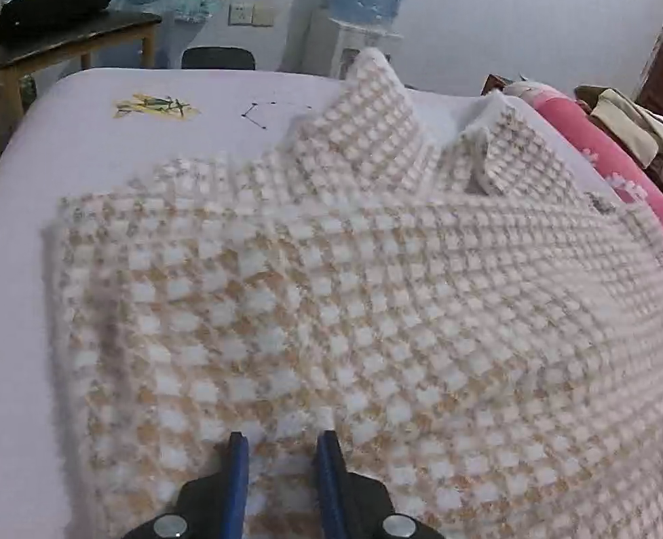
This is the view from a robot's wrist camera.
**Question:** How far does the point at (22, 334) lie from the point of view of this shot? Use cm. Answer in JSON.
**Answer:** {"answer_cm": 13.4}

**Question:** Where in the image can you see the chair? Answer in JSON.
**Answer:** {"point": [3, 55]}

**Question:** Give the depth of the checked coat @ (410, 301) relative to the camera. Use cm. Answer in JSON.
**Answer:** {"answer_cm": 17.2}

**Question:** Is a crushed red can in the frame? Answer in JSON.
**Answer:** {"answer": false}

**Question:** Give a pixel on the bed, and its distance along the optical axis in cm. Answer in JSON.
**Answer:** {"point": [3, 301], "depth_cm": 14.2}

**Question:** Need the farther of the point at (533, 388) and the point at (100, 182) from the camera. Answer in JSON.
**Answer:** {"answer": "point at (100, 182)"}

